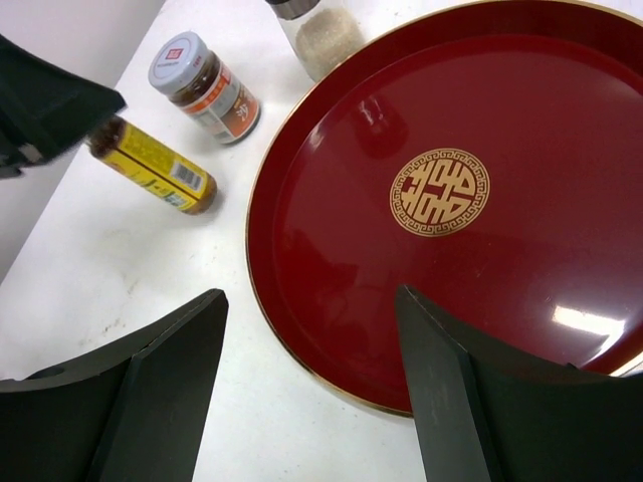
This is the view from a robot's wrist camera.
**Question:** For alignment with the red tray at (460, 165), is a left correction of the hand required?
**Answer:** no

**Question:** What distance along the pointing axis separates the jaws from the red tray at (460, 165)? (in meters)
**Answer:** Around 0.141 m forward.

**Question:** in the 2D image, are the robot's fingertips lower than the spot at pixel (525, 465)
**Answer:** No.

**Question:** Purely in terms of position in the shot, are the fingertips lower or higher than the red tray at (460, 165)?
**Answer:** The fingertips are lower in the shot.

